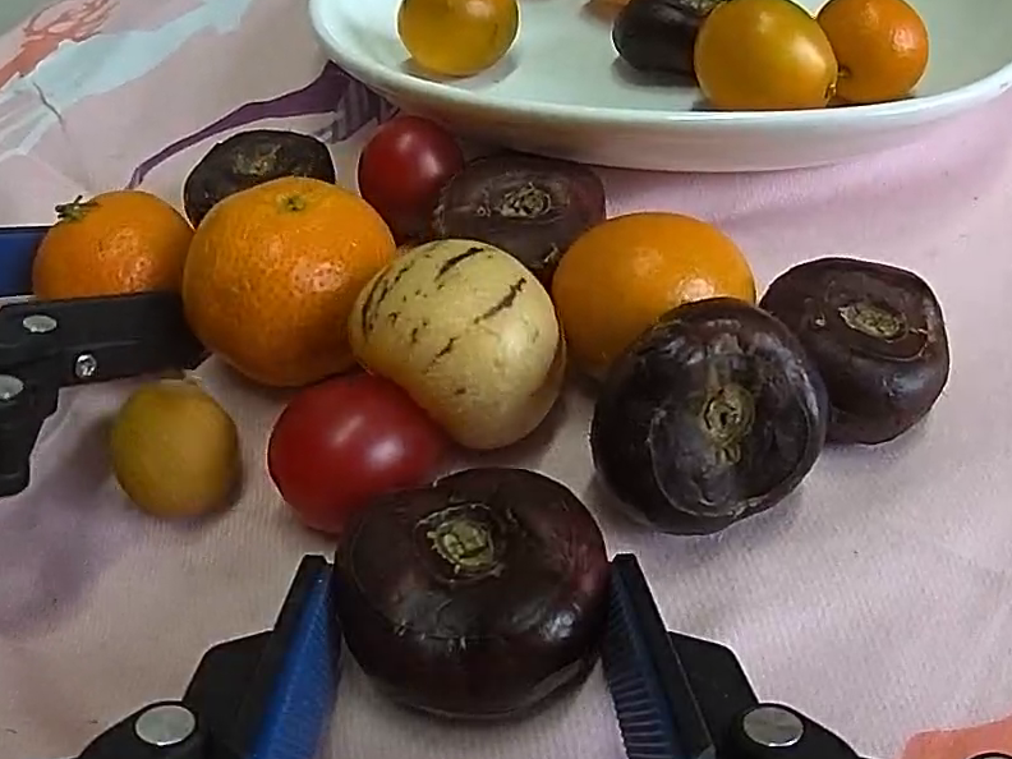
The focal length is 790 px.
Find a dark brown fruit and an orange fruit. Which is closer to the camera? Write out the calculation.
Dark brown fruit: pixel (470, 589), depth ~ 10.9 cm
Orange fruit: pixel (286, 254), depth ~ 15.2 cm
Compare the depths: 10.9 < 15.2
Closer to the camera: dark brown fruit
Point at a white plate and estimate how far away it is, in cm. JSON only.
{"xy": [642, 122], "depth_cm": 16.4}
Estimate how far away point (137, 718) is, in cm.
7.6
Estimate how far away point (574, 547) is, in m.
0.113
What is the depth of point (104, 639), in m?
0.136
